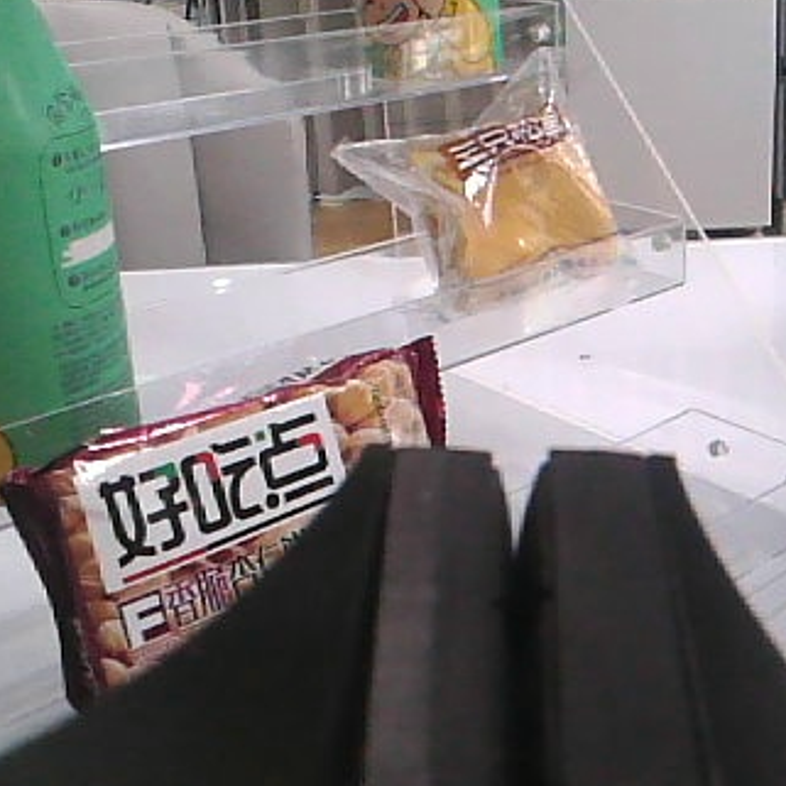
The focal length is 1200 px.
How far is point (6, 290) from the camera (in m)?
0.353
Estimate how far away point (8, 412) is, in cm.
36.1
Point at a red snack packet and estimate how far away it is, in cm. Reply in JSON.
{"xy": [162, 517], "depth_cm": 34.7}
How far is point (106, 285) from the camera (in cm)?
37.8
